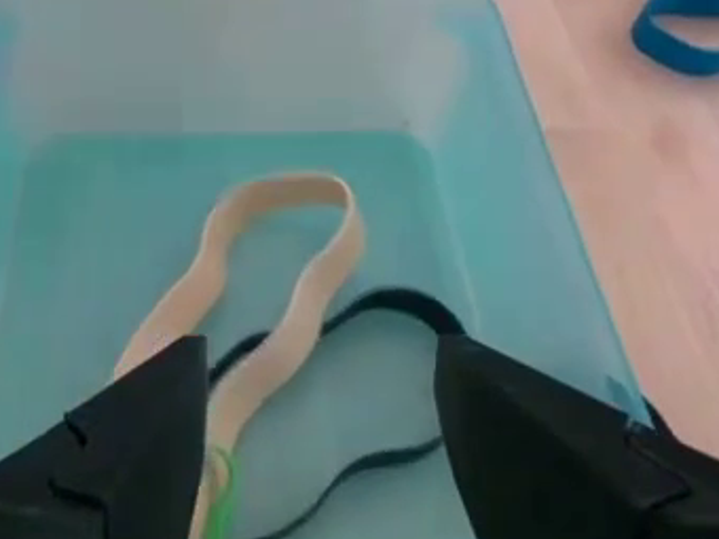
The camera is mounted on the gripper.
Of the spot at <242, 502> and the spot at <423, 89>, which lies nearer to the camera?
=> the spot at <242, 502>
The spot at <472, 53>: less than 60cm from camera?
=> yes
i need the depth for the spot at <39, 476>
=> 5.9cm
